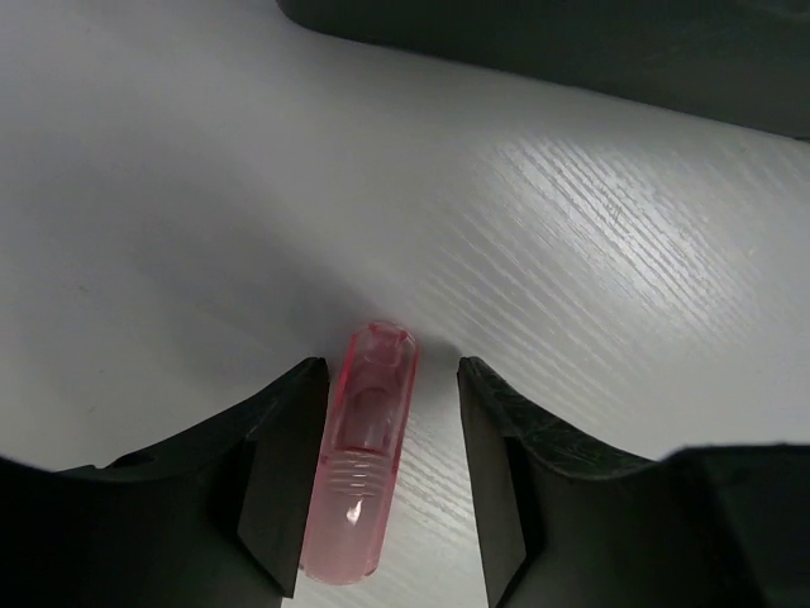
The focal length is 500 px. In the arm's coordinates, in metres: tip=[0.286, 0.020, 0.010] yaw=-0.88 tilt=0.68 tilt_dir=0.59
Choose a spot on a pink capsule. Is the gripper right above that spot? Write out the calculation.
Pink capsule: at (367, 417)
Spot straight below the gripper: (389, 364)
Gap right in the image ≈ -0.007 m
Gap up in the image ≈ -0.013 m
Image right, in the arm's axes = (cos(yaw), sin(yaw)) = (cos(-0.88), sin(-0.88)) = (0.637, -0.771)
Image up, in the arm's axes = (-sin(yaw), cos(yaw)) = (0.771, 0.637)
Move = gap right × image right + gap up × image up = -0.007 × (0.637, -0.771) + (-0.013) × (0.771, 0.637) = (-0.014, -0.003) m
Goal = tip + move = (0.286, 0.020) + (-0.014, -0.003) = (0.272, 0.017) m
Distance to move = √((-0.014)² + (-0.003)²) = 0.014 m
Lined up (within 0.02 m)? 0.014 < 0.02, so yes
